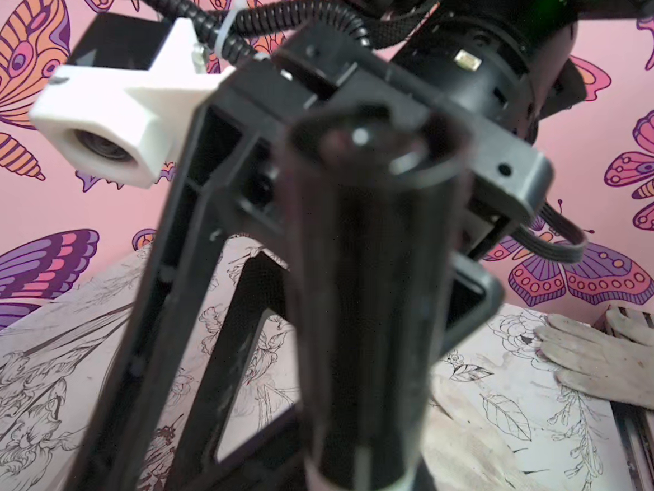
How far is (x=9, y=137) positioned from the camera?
485mm

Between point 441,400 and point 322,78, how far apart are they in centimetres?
40.2

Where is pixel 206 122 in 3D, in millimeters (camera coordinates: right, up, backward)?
(-23, 22, -72)

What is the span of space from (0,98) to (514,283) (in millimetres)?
723

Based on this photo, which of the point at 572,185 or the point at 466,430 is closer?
the point at 466,430

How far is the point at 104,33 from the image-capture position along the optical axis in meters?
0.123

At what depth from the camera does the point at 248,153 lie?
0.070 meters

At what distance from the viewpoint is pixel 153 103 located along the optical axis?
4.63 inches

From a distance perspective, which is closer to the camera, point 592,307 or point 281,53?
point 281,53

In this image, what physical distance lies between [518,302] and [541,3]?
539 millimetres

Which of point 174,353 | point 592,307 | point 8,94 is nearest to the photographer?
point 174,353

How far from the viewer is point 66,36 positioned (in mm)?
509

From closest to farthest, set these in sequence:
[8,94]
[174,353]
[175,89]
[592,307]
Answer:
[174,353]
[175,89]
[8,94]
[592,307]

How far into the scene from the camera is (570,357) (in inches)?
17.68

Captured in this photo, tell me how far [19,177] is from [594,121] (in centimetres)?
73.1

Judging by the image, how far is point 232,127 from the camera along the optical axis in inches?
2.88

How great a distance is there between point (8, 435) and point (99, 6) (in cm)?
50.2

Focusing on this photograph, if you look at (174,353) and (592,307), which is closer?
(174,353)

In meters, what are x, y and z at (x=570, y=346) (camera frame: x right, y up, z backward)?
(0.308, -0.118, -0.465)

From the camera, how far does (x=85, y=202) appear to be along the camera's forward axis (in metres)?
0.589

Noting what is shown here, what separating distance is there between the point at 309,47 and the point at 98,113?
7.2 centimetres

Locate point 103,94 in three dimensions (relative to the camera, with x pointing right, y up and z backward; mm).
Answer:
(-66, 42, -115)

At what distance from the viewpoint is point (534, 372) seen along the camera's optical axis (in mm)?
441
